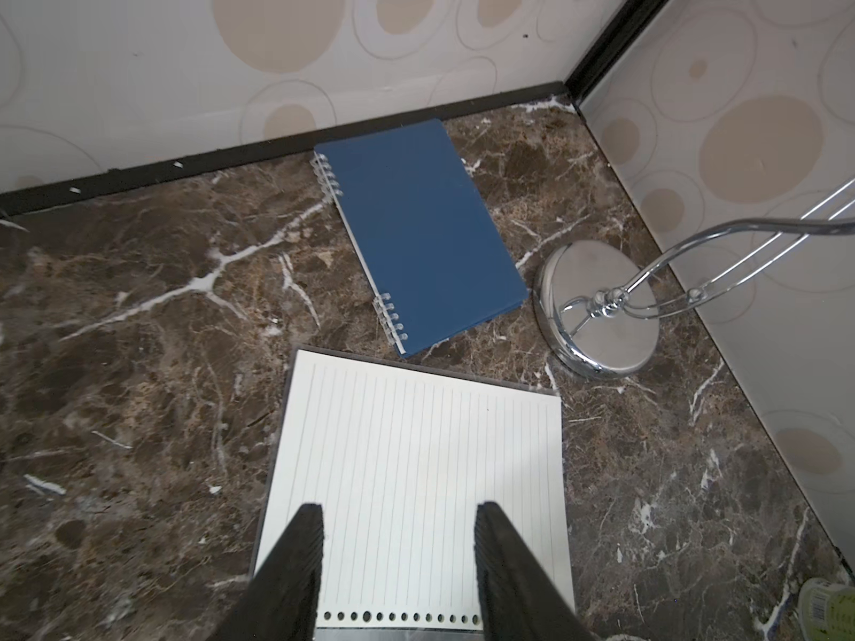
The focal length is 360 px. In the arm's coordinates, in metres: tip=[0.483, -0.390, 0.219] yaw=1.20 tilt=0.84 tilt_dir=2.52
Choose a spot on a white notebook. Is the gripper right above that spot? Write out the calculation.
White notebook: pixel (403, 446)
Where the gripper would land: (328, 479)
Error right in the picture ≈ 0.062 m
Error up in the picture ≈ 0.023 m
Picture right, in the arm's axes = (cos(yaw), sin(yaw)) = (cos(1.20), sin(1.20)) = (0.362, 0.932)
Picture up, in the arm's axes = (-sin(yaw), cos(yaw)) = (-0.932, 0.362)
Move = error right × picture right + error up × picture up = 0.062 × (0.362, 0.932) + 0.023 × (-0.932, 0.362) = (0.001, 0.066) m
Goal = tip + move = (0.483, -0.390) + (0.001, 0.066) = (0.484, -0.324) m
Length of the move = √(0.001² + 0.066²) = 0.066 m
Lined up (within 0.02 m)? 0.066 ≥ 0.02, so no
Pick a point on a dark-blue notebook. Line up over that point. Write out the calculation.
Dark-blue notebook: pixel (435, 259)
Where the gripper would land: (328, 479)
Error right in the picture ≈ 0.092 m
Error up in the picture ≈ 0.186 m
Picture right, in the arm's axes = (cos(yaw), sin(yaw)) = (cos(1.20), sin(1.20)) = (0.362, 0.932)
Picture up, in the arm's axes = (-sin(yaw), cos(yaw)) = (-0.932, 0.362)
Move = error right × picture right + error up × picture up = 0.092 × (0.362, 0.932) + 0.186 × (-0.932, 0.362) = (-0.140, 0.153) m
Goal = tip + move = (0.483, -0.390) + (-0.140, 0.153) = (0.343, -0.237) m
Length of the move = √((-0.140)² + 0.153²) = 0.207 m
Lined up before moving (within 0.02 m)? 0.207 ≥ 0.02, so no
